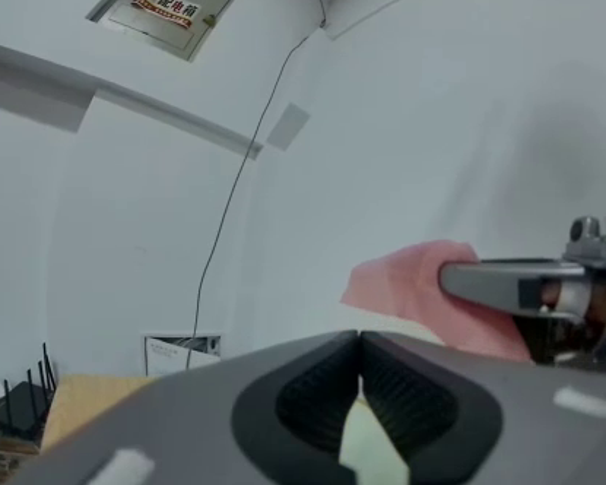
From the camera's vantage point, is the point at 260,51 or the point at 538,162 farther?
the point at 260,51

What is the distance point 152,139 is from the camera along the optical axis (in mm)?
676

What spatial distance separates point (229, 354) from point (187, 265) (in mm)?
410

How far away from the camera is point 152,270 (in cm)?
73.8

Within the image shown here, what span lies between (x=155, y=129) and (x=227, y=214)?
1.325 ft

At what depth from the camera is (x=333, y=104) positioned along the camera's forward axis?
2.366 ft

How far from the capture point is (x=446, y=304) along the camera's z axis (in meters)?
0.146

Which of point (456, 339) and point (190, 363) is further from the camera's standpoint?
point (190, 363)

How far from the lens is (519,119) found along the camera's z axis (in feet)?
0.849

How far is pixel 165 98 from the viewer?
632 mm

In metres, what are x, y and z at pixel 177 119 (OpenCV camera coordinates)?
(-0.475, -0.430, 0.707)

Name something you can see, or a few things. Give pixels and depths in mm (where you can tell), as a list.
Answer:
- green board [376,476]
- cloth [399,282]: 185 mm

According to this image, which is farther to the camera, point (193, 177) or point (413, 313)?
point (193, 177)

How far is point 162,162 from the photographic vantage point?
0.710 meters

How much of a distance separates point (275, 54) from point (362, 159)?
0.756 metres

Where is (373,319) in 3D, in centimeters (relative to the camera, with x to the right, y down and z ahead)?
(15.4, 17.8, 47.4)

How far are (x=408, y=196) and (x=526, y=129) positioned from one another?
290 mm

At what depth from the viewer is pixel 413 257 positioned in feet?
0.573
